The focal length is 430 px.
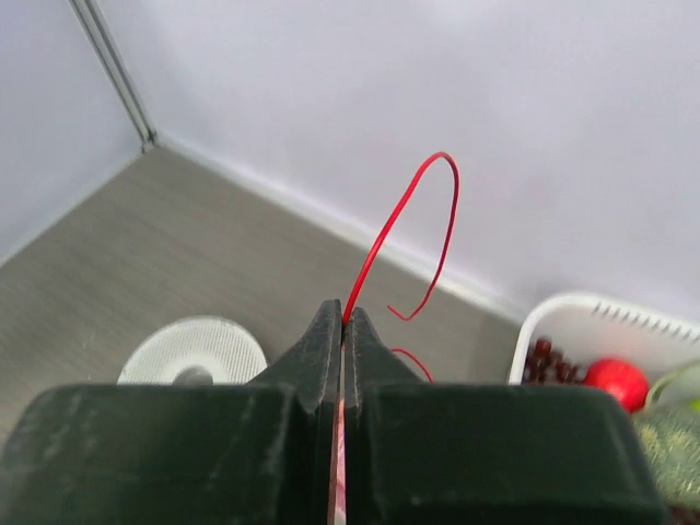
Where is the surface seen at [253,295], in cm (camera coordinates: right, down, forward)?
(-16.2, 5.6, 70.6)

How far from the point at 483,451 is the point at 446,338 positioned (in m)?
0.659

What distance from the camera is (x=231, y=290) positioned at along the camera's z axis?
0.711 meters

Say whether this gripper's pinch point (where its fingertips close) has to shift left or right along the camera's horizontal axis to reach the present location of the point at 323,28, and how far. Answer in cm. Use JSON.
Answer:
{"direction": "left", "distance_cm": 3.2}

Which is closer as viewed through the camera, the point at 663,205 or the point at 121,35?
the point at 663,205

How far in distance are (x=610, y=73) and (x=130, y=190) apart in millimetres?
804

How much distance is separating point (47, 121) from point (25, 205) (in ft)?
0.533

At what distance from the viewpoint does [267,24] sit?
560 millimetres

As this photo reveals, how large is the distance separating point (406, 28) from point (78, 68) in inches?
25.16

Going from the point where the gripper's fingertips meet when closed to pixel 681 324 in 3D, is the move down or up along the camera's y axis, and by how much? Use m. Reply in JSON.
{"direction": "down", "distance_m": 0.058}

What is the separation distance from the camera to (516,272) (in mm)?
649

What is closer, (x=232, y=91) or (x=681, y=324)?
(x=681, y=324)

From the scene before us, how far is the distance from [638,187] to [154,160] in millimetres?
840

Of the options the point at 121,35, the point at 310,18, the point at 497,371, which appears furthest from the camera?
the point at 121,35

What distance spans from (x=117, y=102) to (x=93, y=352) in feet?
1.689

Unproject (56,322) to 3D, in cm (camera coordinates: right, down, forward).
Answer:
(-47.2, 9.6, 67.7)

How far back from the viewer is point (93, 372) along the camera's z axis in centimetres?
63.3

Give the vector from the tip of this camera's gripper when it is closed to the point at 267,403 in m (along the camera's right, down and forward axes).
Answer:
(-0.004, -0.006, -0.114)

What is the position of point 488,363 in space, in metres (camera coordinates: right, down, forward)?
(0.207, 0.154, 0.646)

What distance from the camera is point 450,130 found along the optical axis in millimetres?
528

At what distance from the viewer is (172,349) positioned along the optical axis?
0.584m

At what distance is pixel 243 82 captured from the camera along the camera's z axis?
0.670 meters

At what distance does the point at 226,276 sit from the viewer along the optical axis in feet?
2.382

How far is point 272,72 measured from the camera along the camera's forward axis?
619 mm

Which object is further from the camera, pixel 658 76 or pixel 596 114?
pixel 596 114

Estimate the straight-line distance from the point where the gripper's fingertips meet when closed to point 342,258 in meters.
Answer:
0.599

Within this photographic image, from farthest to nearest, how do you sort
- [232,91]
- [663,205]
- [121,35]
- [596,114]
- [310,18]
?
1. [121,35]
2. [232,91]
3. [310,18]
4. [663,205]
5. [596,114]
